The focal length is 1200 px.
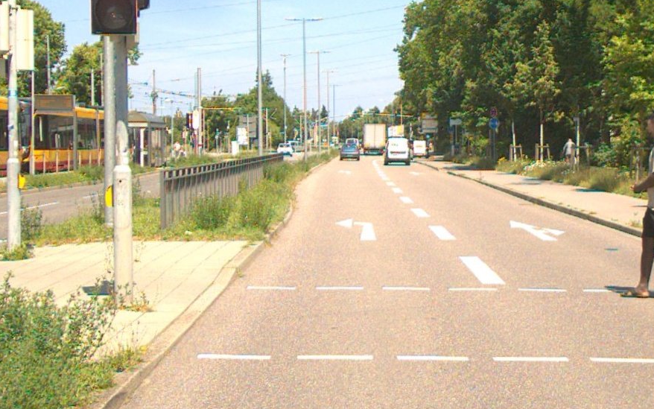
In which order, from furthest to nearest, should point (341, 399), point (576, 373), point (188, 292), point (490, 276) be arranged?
point (490, 276) > point (188, 292) > point (576, 373) > point (341, 399)

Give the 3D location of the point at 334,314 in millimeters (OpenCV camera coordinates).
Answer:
(73, 915, 10651)

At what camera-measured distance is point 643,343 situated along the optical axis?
9259 mm

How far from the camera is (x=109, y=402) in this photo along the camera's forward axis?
6640 mm

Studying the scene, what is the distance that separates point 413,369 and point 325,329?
1.87 m

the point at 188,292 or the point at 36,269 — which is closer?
the point at 188,292

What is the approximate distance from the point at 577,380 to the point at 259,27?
3741 centimetres

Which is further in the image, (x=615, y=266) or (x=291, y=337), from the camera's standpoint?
(x=615, y=266)

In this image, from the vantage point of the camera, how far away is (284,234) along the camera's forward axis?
2004 centimetres

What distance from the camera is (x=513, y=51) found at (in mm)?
61128

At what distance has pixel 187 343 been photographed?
366 inches

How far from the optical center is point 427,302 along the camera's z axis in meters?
11.5

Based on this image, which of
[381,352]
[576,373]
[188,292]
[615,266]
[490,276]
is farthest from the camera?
[615,266]

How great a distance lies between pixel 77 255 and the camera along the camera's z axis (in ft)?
50.5

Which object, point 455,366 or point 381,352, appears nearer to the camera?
point 455,366

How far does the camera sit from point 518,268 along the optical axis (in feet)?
47.9

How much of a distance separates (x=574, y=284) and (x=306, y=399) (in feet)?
20.5

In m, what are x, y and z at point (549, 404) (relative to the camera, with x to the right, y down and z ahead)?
(1.30, 1.11, 7.02)

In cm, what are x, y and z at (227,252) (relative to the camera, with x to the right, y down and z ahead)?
(-126, 59, 1542)

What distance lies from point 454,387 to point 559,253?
30.4 ft

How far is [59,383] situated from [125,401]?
120 cm

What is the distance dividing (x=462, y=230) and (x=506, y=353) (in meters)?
12.2

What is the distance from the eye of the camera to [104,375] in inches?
279
